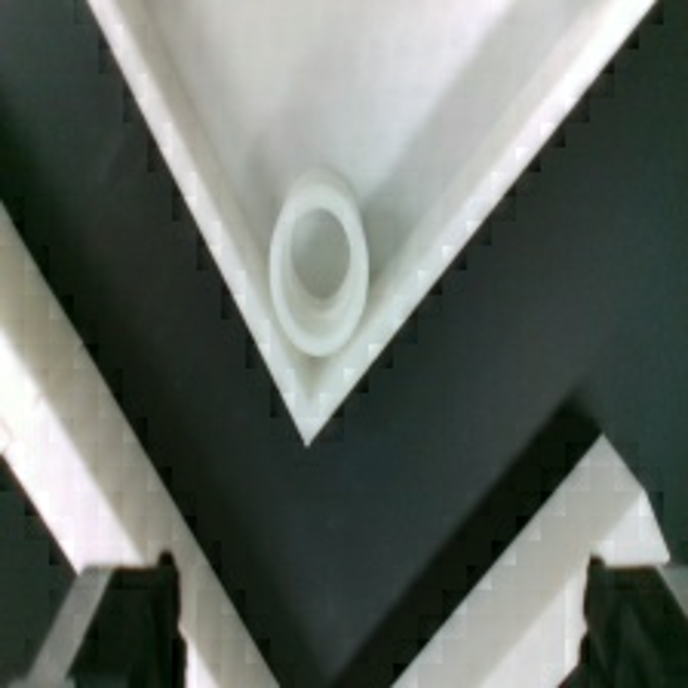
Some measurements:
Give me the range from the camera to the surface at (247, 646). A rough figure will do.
approx. 0.20 meters

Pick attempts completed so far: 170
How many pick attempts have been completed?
So far, 170 pick attempts have been completed.

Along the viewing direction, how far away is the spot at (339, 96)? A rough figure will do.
approx. 0.18 meters

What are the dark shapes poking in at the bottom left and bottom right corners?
Probably gripper fingers

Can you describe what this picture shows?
A hollow round white piece sits in the pointed corner of a raised-edge white shape, over a dark surface with white bars and gripper fingers near the bottom.

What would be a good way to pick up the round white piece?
Pinch its outer sides gently

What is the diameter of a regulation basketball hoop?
A regulation basketball hoop is 18 inches, or about 46 centimetres, across on the inside.

